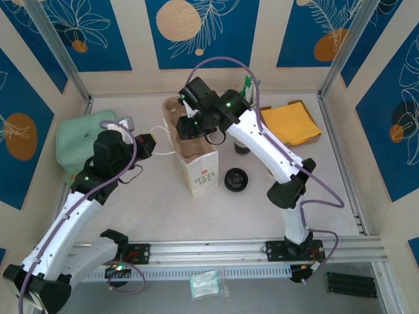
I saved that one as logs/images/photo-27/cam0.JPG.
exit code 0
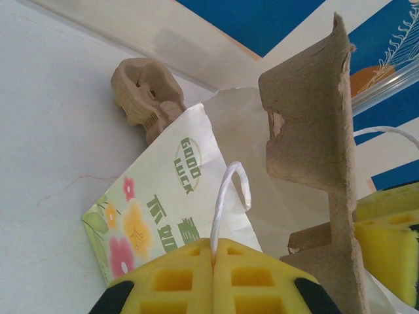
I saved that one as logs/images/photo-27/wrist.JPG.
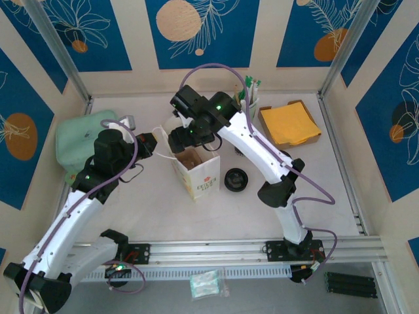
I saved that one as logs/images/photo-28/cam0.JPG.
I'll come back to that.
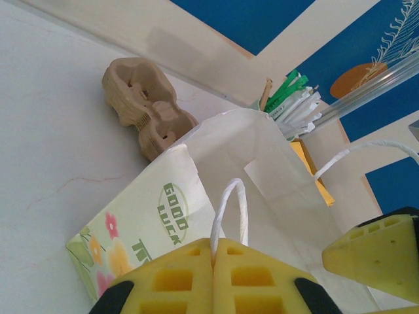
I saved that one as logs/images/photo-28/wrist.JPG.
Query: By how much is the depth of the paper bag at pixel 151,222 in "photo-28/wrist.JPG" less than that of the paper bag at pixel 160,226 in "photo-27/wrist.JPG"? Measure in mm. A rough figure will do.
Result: 45
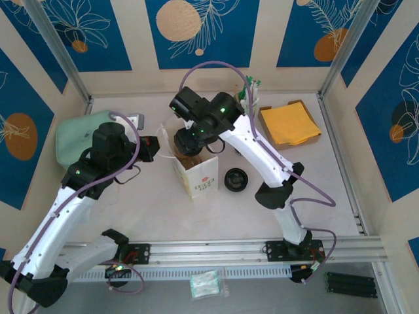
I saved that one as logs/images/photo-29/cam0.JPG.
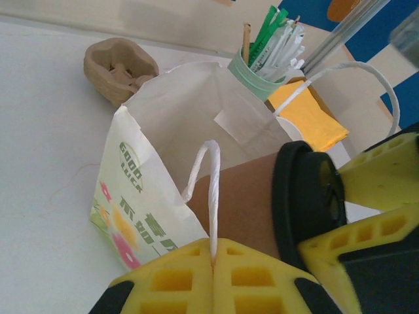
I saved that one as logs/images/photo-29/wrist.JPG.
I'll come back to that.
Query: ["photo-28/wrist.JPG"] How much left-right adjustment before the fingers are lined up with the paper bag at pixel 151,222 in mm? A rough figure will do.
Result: left: 39
